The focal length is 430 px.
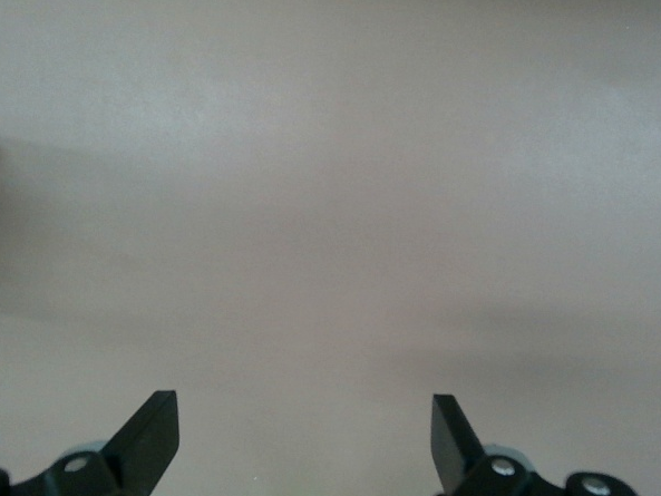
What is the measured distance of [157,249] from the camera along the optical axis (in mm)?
614

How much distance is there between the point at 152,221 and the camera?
1.998 ft

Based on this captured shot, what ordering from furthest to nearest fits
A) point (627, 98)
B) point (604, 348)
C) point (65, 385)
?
point (65, 385)
point (604, 348)
point (627, 98)

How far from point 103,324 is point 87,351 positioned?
0.164ft

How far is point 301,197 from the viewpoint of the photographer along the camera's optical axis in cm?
59.6

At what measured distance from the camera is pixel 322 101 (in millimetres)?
575

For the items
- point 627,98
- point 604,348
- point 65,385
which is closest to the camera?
point 627,98

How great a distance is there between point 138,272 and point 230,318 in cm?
14.6

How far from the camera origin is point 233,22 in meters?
0.565

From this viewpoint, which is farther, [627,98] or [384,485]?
[384,485]

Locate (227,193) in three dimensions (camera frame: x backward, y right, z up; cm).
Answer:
(-59.9, -14.1, 7.6)

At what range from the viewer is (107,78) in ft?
1.911

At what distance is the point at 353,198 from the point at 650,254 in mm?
421

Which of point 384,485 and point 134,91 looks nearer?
point 134,91

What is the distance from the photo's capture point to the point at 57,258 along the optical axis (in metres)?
0.623

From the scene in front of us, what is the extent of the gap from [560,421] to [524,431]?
5.4cm

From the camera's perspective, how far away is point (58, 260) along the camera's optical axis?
623mm

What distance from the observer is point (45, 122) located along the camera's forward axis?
0.594 metres

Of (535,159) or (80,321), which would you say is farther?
(80,321)

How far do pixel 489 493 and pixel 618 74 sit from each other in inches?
25.18

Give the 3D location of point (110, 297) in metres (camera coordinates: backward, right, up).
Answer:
(-0.628, -0.318, -0.071)

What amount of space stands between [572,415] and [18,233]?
848 millimetres

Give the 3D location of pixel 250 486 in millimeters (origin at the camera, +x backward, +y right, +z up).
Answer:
(-666, -124, -369)
